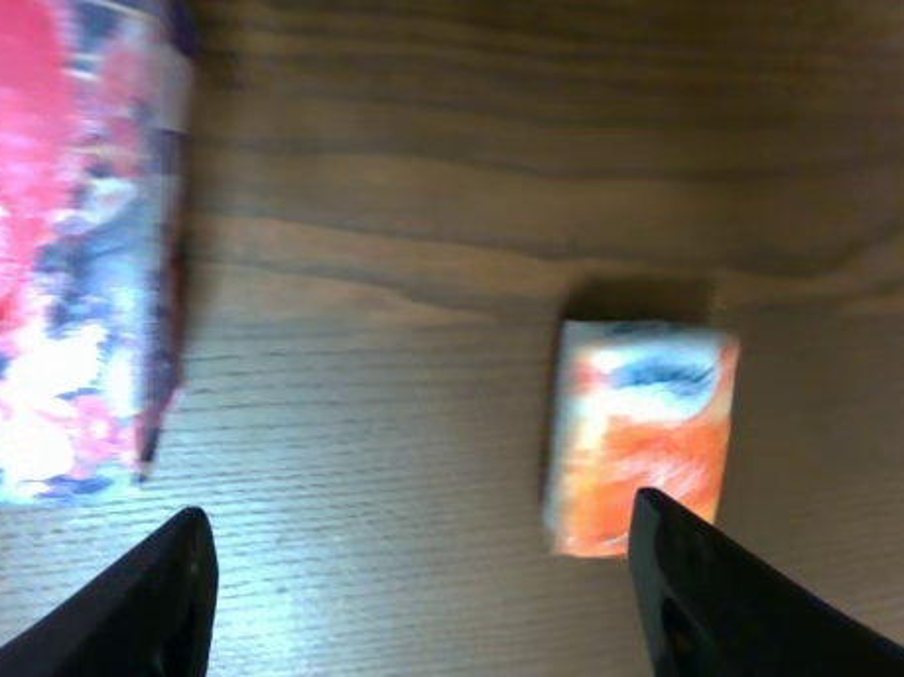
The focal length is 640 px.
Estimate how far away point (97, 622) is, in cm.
6.4
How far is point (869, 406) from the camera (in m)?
0.256
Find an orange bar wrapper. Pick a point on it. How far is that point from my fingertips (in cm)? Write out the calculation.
Where the fingertips would meet: at (404, 554), depth ≈ 9.5 cm
Orange bar wrapper: at (645, 378), depth ≈ 19.9 cm
Ahead = object depth - fingertip depth = 19.9 - 9.5 = 10.4 cm
Right of the fingertips ≈ 7.5 cm
Down from the fingertips ≈ -1.7 cm
Distance = √(ahead² + right² + down²) = √(10.4² + 7.5² + (-1.7)²) = 12.9 cm
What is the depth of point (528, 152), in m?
0.199
